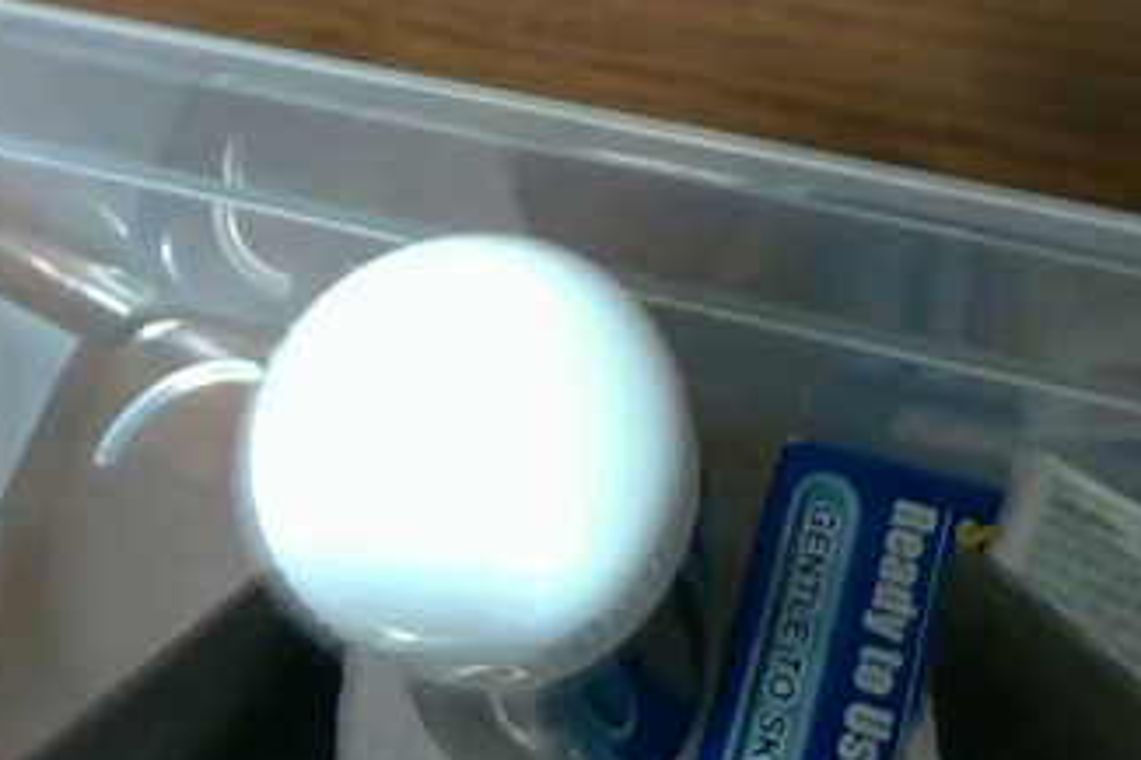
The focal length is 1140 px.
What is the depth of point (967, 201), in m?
0.096
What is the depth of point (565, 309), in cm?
7.3
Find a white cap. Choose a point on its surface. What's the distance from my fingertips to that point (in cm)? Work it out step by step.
Where the fingertips would meet: at (634, 643), depth ≈ 9.5 cm
White cap: at (474, 492), depth ≈ 6.7 cm
Forward = object depth - fingertip depth = 6.7 - 9.5 = -2.8 cm
Right of the fingertips ≈ -0.9 cm
Down from the fingertips ≈ -1.9 cm
Distance = √(forward² + right² + down²) = √((-2.8)² + (-0.9)² + (-1.9)²) = 3.5 cm
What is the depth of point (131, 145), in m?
0.129
